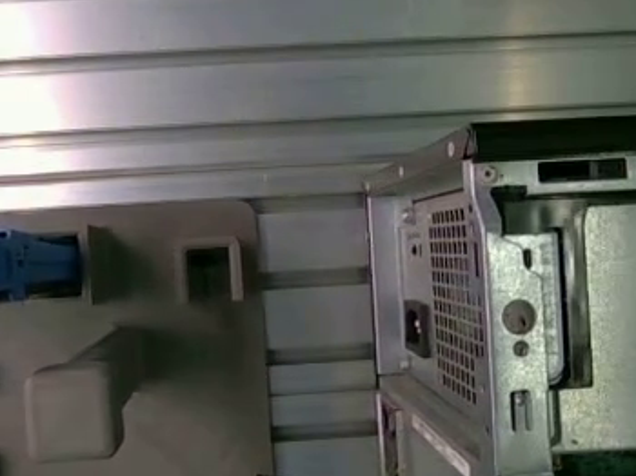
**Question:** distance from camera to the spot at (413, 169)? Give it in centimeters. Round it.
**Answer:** About 28 centimeters.

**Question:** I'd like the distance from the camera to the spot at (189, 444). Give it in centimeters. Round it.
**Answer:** About 36 centimeters.

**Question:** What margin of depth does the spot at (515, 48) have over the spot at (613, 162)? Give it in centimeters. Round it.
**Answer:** About 17 centimeters.

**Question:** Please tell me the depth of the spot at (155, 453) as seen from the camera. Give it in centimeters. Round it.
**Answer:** About 36 centimeters.

